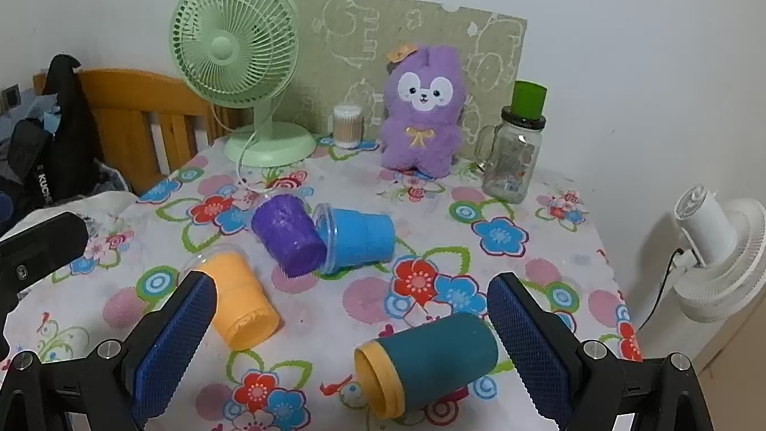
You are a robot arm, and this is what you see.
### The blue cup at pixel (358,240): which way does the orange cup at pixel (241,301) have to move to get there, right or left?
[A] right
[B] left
A

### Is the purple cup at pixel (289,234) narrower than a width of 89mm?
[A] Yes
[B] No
A

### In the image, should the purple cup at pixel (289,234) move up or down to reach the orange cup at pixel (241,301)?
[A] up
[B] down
B

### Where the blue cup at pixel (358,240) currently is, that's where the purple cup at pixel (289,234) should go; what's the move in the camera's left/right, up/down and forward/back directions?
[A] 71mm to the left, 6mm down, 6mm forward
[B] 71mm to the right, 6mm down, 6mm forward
B

